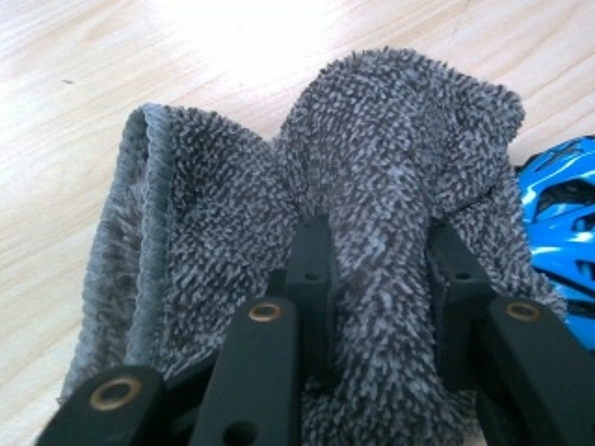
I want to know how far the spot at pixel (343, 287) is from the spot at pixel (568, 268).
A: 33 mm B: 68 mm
B: 68 mm
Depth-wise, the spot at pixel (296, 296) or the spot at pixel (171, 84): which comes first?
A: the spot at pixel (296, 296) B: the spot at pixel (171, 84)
A: the spot at pixel (296, 296)
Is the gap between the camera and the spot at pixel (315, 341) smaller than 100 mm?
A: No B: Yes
B: Yes
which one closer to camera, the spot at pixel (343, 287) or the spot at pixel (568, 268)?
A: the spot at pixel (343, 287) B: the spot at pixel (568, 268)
A: the spot at pixel (343, 287)
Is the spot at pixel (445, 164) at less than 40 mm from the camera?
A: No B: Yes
A: No
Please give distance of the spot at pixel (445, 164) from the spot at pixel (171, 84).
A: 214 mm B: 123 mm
B: 123 mm
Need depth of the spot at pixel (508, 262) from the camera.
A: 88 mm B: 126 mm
A: 88 mm
